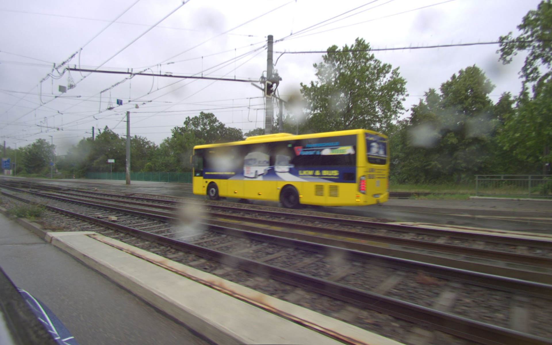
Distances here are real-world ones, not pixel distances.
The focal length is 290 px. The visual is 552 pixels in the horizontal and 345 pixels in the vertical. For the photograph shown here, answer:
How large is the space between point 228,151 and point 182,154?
888 inches

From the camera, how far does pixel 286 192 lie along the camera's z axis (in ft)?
39.8

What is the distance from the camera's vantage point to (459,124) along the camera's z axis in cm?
3160

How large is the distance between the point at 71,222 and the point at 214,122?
58.5m

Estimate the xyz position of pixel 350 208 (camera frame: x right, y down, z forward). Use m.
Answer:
(2.79, 1.28, 10.21)

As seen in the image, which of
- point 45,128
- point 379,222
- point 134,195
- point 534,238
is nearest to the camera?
point 534,238

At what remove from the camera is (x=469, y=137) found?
89.1ft

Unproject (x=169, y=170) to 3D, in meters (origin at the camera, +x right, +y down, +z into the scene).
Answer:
(-19.74, -0.21, 55.22)

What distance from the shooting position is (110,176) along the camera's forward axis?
168 feet

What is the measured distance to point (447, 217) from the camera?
1035 centimetres

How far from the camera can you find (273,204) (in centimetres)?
1277

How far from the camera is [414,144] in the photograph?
10.8 m

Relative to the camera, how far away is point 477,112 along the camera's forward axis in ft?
87.7

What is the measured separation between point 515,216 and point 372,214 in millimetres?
6352

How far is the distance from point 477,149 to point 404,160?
914 inches

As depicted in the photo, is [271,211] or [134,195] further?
[134,195]

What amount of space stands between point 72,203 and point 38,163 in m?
71.4

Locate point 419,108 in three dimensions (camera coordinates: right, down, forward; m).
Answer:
(15.53, -6.43, 30.15)

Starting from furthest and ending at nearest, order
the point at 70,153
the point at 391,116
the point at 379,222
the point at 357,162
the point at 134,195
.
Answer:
the point at 70,153 > the point at 391,116 > the point at 134,195 > the point at 357,162 > the point at 379,222

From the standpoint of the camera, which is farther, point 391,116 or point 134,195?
point 391,116

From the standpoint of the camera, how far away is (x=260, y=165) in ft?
42.7

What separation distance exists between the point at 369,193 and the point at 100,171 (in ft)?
208
